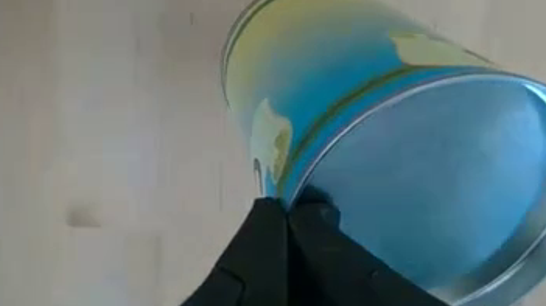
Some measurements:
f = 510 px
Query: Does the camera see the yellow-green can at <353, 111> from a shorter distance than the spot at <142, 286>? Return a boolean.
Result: true
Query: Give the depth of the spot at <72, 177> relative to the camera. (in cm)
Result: 24.0 centimeters
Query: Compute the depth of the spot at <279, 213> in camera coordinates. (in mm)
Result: 95 millimeters
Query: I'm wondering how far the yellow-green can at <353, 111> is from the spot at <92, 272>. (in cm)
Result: 20.9 centimeters
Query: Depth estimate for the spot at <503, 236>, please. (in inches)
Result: 4.6 inches
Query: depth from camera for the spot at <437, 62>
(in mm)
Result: 97 millimeters
